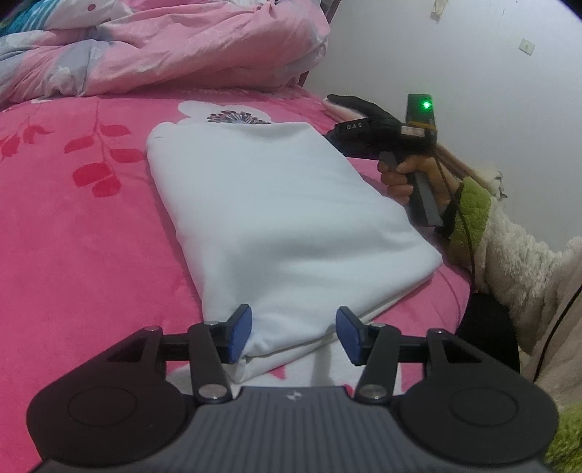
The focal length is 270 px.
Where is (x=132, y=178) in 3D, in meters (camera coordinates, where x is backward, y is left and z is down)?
(-0.242, 0.168, -0.074)

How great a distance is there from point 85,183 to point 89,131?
150mm

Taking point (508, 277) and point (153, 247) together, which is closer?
point (153, 247)

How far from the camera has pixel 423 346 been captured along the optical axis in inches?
3.45

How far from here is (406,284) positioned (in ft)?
0.725

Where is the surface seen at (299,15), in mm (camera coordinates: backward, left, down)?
(-497, -16, -587)

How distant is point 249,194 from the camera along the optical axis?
21.1 centimetres

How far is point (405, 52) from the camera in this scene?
1.304 metres

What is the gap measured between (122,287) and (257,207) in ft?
0.372

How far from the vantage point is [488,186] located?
46.6cm

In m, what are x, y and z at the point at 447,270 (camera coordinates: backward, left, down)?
(-0.319, -0.206, 0.028)

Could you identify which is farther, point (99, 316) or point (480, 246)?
point (480, 246)

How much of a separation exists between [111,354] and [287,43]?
686mm

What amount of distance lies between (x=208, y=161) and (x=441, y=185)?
288 millimetres

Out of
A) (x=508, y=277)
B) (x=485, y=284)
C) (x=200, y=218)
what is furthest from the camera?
(x=485, y=284)

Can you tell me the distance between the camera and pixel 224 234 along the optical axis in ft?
0.566

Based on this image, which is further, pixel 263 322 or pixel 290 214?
pixel 290 214

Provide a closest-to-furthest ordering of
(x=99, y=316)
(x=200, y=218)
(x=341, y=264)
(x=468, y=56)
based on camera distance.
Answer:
(x=99, y=316), (x=200, y=218), (x=341, y=264), (x=468, y=56)

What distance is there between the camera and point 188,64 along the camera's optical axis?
1.361 feet

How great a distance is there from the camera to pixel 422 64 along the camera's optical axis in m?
1.257

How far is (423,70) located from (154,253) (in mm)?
1789

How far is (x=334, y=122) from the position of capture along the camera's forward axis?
0.723 m

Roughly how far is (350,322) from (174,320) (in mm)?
107
